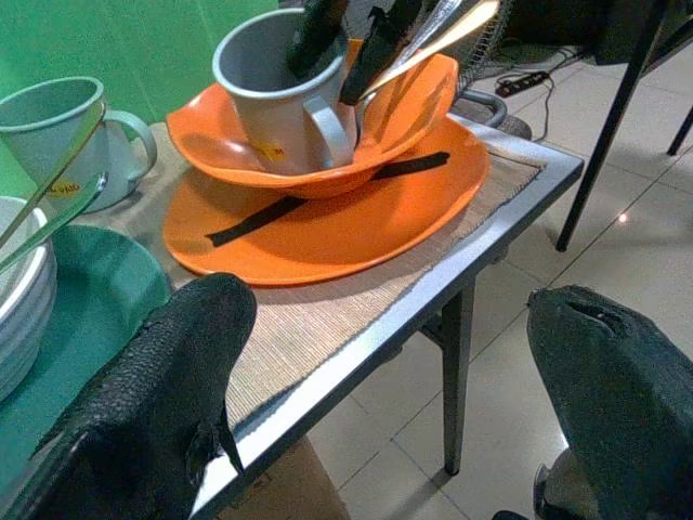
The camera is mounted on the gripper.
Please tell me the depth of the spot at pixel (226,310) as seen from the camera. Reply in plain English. The estimated depth of the spot at pixel (226,310) from the camera is 87 mm.
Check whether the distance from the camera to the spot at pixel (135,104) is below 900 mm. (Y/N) Y
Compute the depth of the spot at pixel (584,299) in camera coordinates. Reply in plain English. The distance from the camera to the spot at pixel (584,299) comes out to 88 mm.
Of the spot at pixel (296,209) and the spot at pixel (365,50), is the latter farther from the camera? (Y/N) N
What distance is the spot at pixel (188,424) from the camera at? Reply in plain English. From the viewpoint of this photo, the spot at pixel (188,424) is 68 mm away.
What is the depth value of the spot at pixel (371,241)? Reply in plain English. Along the camera's viewing axis, the spot at pixel (371,241) is 264 mm out.
